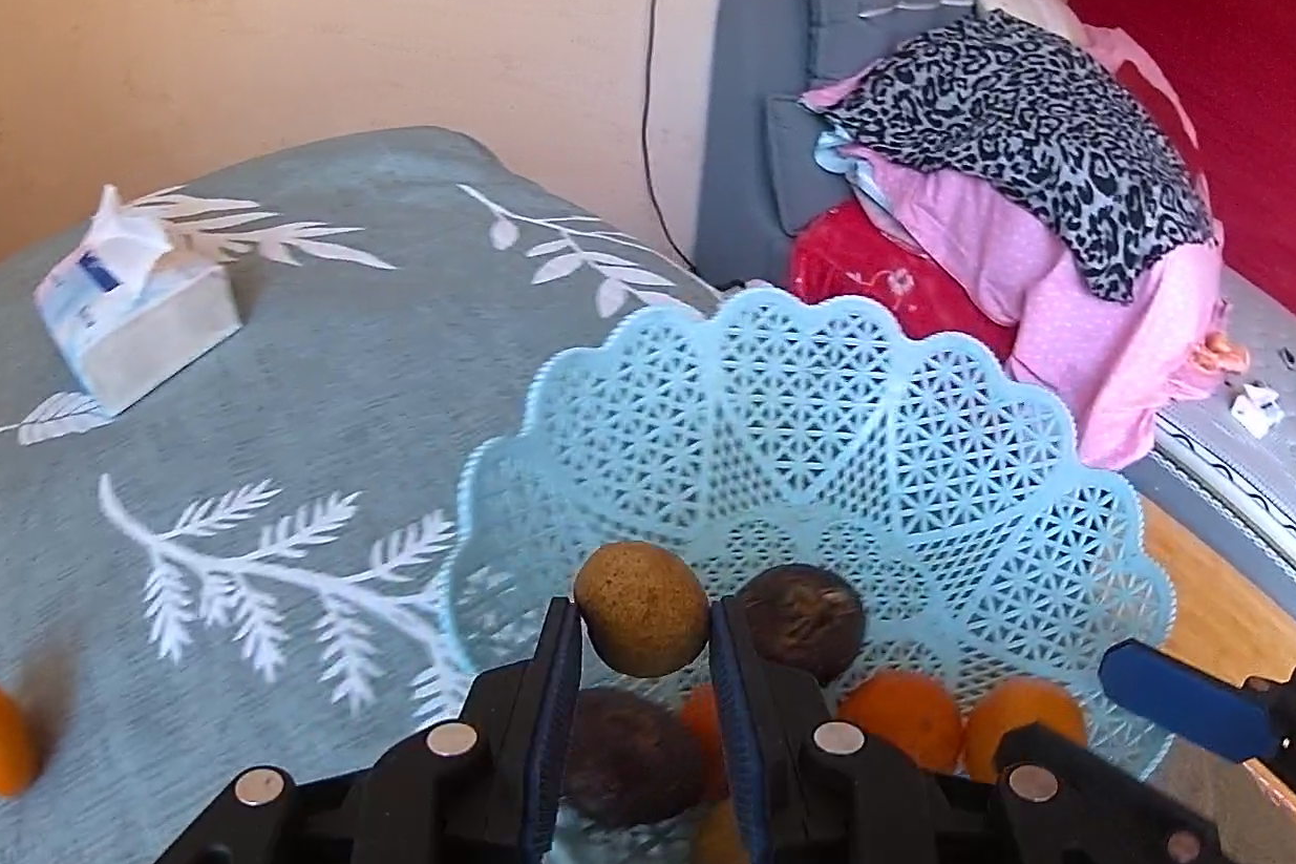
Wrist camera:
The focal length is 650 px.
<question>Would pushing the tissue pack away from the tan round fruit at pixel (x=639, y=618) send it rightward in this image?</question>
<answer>No</answer>
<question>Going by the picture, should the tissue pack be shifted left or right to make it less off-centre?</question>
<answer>Right</answer>
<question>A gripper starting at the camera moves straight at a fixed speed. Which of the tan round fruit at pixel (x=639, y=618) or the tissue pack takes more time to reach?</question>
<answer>The tissue pack</answer>
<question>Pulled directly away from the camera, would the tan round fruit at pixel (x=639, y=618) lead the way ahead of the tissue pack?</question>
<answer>No</answer>
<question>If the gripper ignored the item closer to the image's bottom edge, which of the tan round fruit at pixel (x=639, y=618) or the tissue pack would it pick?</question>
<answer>The tissue pack</answer>
